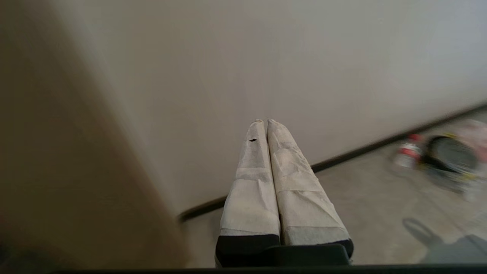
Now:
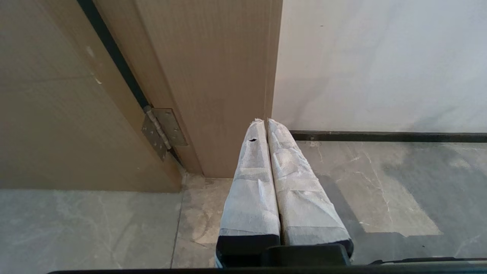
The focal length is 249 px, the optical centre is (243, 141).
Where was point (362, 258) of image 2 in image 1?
out of view
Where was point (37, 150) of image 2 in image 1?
out of view
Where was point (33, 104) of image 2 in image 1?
out of view
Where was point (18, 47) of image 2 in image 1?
out of view
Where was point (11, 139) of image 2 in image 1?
out of view
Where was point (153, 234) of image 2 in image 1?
out of view
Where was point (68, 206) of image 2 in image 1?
out of view
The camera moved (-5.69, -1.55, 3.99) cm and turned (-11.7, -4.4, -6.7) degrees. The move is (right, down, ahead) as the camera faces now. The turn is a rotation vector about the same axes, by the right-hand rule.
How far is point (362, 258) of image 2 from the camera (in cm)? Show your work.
Match in image 1: out of view, so can't triangulate
Depth ≈ 67.0 cm
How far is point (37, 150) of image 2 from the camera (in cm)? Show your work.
Match in image 1: out of view, so can't triangulate
Depth ≈ 55.5 cm
